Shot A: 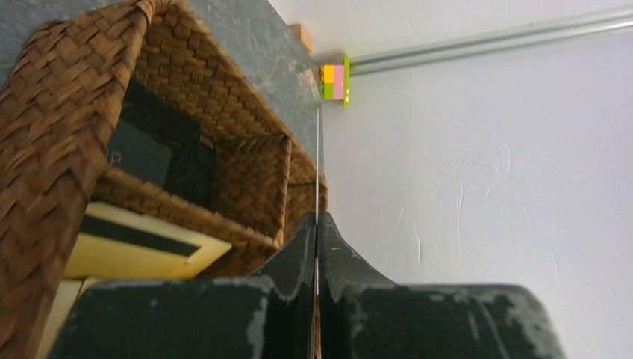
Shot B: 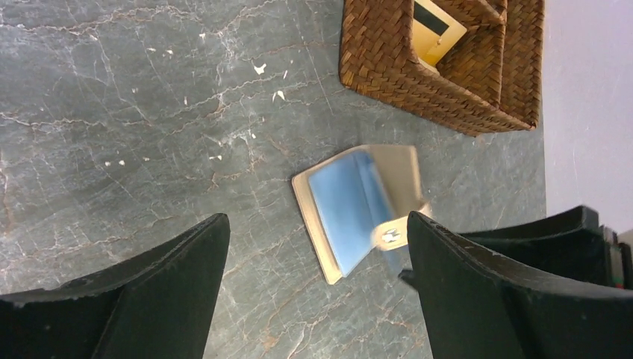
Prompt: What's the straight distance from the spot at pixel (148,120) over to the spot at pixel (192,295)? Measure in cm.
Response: approximately 13.8 centimeters

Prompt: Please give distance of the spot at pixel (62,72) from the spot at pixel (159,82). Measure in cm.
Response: approximately 4.9 centimeters

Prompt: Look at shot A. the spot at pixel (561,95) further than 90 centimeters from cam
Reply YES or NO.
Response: NO

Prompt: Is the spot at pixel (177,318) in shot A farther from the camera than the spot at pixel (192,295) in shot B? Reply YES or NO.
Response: NO

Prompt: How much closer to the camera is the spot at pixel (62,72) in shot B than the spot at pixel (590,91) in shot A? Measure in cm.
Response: 34.8 centimeters

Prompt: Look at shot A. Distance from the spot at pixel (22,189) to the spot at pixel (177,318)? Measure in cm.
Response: approximately 12.3 centimeters

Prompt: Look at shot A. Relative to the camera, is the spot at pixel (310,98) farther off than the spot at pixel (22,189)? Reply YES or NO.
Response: YES

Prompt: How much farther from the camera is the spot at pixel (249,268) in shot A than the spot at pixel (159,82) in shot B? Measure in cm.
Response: 3.7 centimeters

